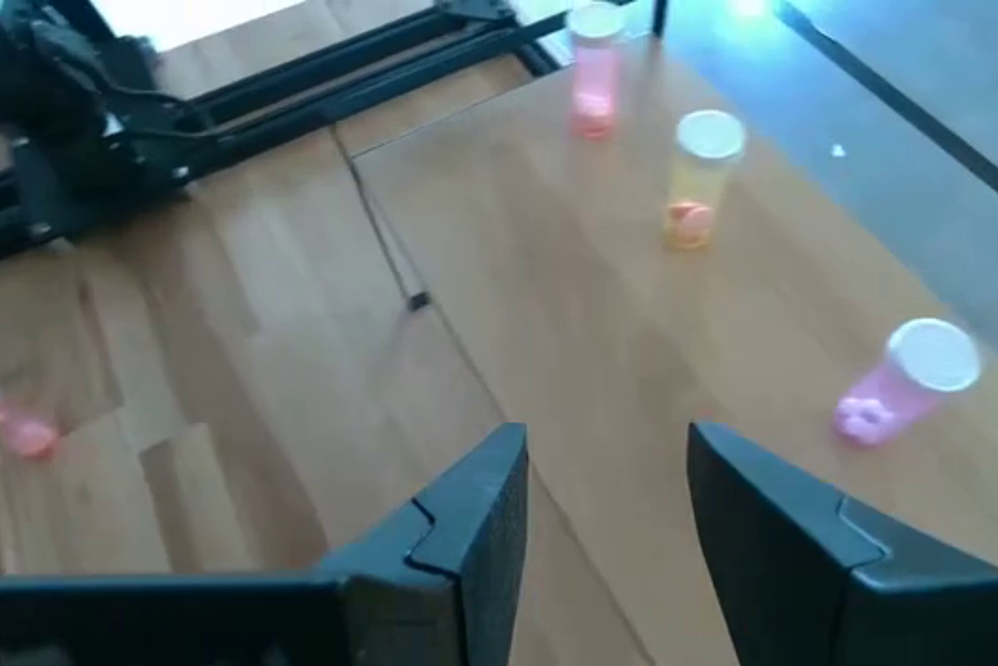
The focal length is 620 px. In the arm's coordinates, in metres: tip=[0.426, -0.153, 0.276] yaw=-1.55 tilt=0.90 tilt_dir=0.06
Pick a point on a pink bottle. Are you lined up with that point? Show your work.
Pink bottle: pixel (931, 366)
Going straight down, the gripper lands at: (604, 581)
Gap right in the picture ≈ 0.104 m
Gap up in the picture ≈ 0.054 m
Picture right, in the arm's axes = (cos(yaw), sin(yaw)) = (cos(-1.55), sin(-1.55)) = (0.021, -1.000)
Picture up, in the arm's axes = (-sin(yaw), cos(yaw)) = (1.000, 0.021)
Move = gap right × picture right + gap up × picture up = 0.104 × (0.021, -1.000) + 0.054 × (1.000, 0.021) = (0.056, -0.103) m
Goal = tip + move = (0.426, -0.153) + (0.056, -0.103) = (0.482, -0.256) m
Length of the move = √(0.056² + (-0.103)²) = 0.117 m
Lined up (within 0.02 m)? 0.117 ≥ 0.02, so no
